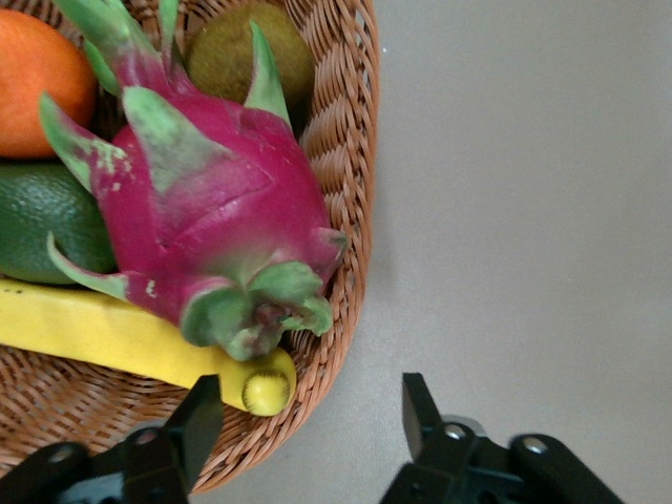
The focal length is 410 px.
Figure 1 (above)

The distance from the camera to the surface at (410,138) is twenty-seven centimetres.
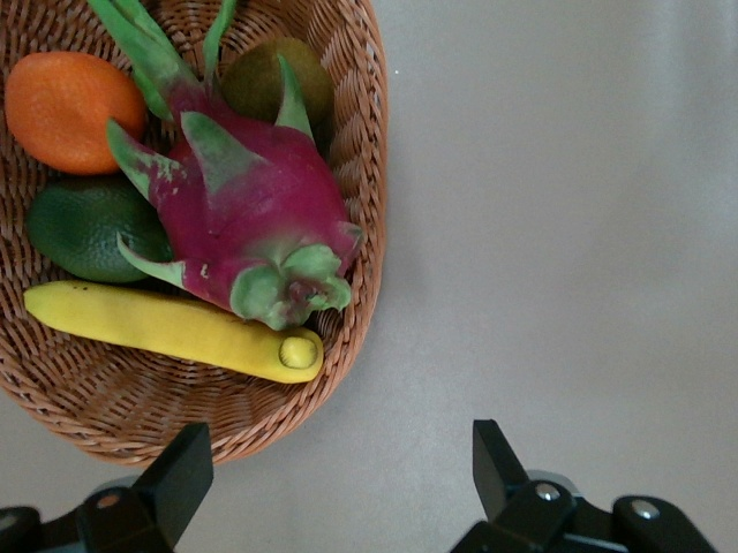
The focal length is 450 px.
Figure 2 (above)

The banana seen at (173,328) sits twenty-six centimetres from the camera.
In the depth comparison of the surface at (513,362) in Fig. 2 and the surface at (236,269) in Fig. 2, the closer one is the surface at (236,269) in Fig. 2.
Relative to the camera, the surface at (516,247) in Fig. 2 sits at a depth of thirty-two centimetres.
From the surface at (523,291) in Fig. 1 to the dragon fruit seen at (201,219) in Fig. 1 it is twenty-two centimetres.
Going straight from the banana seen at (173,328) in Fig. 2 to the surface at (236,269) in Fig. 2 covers nine centimetres.
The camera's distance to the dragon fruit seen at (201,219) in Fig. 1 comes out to fourteen centimetres.
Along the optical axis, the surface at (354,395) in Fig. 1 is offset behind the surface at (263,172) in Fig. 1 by twelve centimetres.
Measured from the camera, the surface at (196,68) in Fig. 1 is twenty centimetres away.
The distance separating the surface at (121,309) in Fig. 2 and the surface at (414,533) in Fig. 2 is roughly twenty-five centimetres.
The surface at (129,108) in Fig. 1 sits fourteen centimetres from the camera.
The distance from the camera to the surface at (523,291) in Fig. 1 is twenty-seven centimetres.
